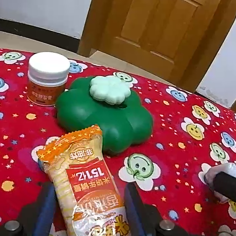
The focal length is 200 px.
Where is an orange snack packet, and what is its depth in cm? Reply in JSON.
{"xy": [92, 198], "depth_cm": 11.0}
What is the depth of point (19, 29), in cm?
151.1
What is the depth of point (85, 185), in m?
0.114
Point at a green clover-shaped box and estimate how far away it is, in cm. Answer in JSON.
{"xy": [104, 113], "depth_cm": 17.0}
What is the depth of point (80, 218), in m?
0.103
